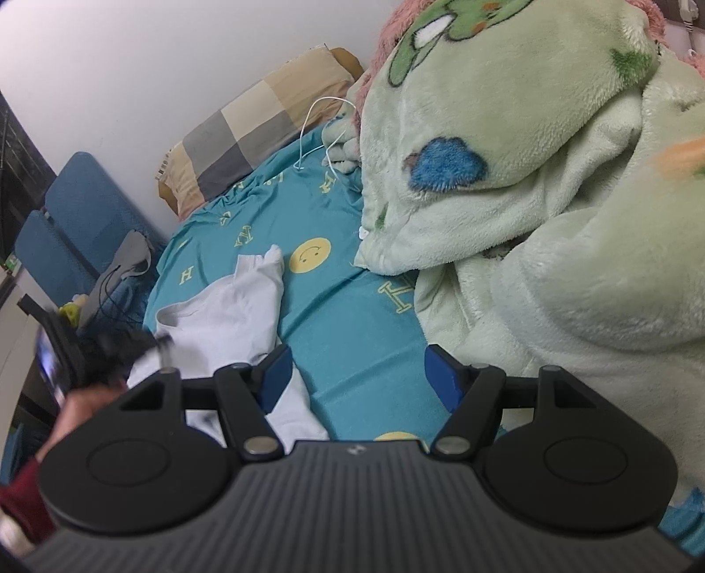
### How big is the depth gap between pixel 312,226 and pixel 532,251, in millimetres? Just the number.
414

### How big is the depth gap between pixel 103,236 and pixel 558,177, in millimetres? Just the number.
933

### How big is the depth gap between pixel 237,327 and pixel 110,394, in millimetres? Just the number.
149

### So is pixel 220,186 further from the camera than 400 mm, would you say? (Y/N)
Y

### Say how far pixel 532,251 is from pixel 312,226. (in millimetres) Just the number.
444

